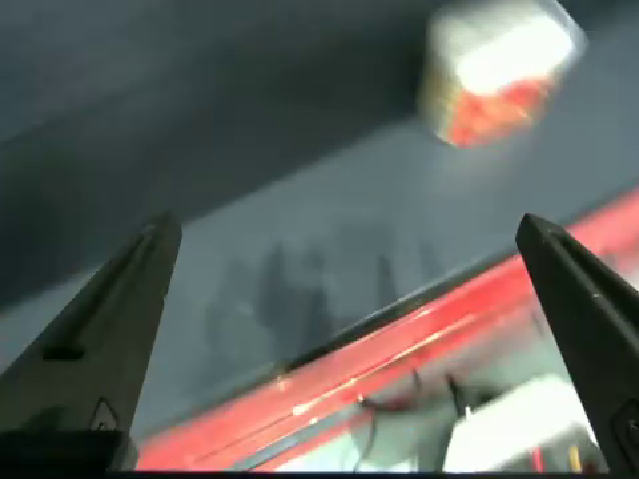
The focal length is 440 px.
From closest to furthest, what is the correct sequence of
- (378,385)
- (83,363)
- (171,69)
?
(83,363) < (378,385) < (171,69)

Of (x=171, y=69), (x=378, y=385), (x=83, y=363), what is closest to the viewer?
(x=83, y=363)

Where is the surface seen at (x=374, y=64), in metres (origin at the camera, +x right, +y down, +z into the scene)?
(0.048, -0.152, 0.383)

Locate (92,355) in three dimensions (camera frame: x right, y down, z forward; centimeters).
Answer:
(-4.1, 2.1, 7.9)

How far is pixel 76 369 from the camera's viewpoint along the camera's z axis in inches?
2.97

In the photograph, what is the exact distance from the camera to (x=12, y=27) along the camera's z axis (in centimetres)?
32.3

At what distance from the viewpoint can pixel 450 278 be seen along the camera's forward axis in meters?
0.305

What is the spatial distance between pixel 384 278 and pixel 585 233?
146mm

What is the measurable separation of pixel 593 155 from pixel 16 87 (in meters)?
0.458

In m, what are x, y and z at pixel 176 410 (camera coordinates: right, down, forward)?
(-0.096, 0.115, 0.290)

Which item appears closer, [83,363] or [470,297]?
[83,363]

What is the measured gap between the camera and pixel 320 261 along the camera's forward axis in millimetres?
319

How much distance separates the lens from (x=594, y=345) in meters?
0.089

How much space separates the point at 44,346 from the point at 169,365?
239mm

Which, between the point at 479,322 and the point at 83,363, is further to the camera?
the point at 479,322

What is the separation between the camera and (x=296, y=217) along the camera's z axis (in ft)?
1.099

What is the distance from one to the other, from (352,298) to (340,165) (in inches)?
4.28

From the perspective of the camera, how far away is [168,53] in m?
0.394

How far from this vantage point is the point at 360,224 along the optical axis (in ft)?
1.072

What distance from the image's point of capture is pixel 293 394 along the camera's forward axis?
0.295 m

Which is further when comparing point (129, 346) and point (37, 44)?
point (37, 44)

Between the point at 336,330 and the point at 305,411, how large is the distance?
0.202 feet

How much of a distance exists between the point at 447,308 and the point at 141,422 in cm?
22.2
